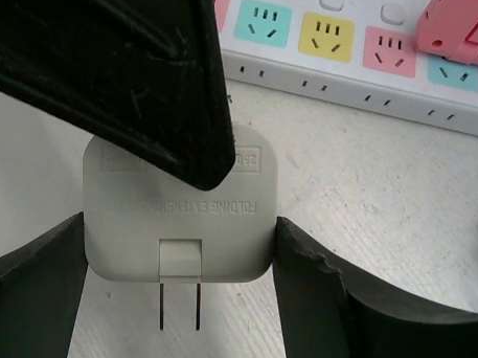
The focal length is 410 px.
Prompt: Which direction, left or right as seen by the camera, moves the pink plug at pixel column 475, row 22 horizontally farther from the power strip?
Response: Right.

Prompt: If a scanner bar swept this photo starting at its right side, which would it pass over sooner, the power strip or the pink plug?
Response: The pink plug.

